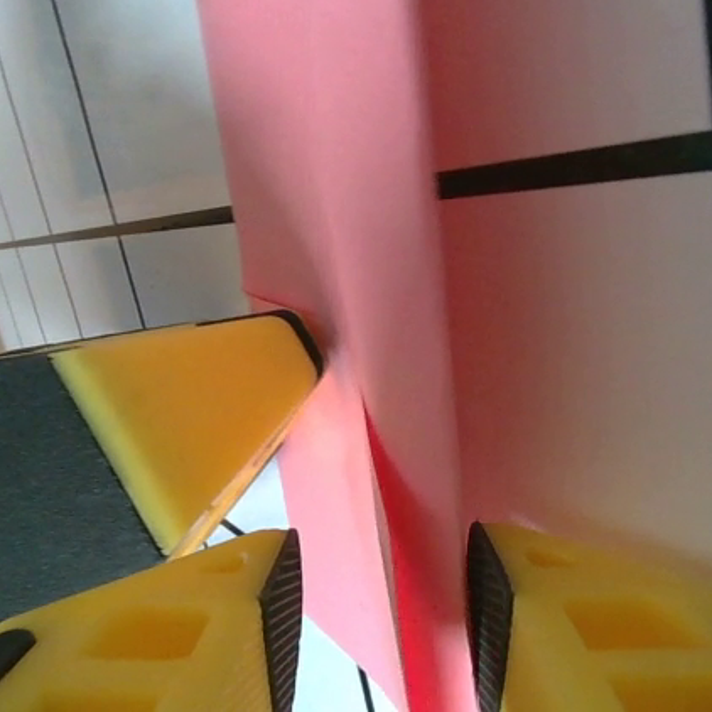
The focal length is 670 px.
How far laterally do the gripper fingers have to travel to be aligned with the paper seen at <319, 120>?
left 1.1 cm
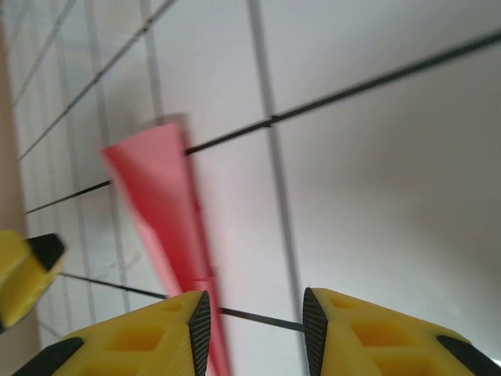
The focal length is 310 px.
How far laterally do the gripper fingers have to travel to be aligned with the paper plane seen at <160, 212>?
left 6.3 cm
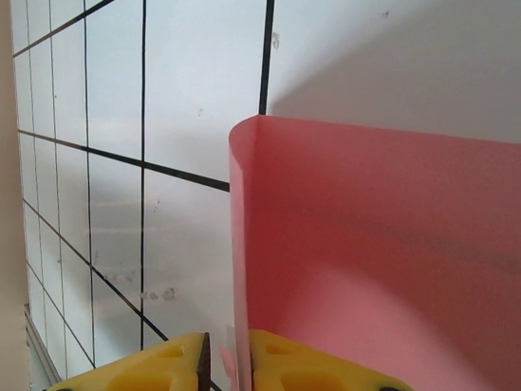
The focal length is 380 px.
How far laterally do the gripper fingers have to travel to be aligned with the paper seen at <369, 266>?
right 4.2 cm
